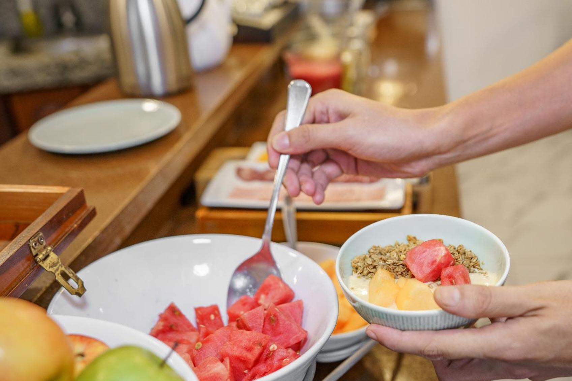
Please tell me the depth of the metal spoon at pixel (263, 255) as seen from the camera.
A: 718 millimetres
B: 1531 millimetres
A
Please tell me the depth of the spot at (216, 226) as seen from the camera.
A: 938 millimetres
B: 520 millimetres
A
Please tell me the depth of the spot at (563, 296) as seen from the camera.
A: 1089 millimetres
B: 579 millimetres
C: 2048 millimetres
B
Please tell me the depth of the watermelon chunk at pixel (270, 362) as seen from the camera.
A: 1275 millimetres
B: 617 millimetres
B
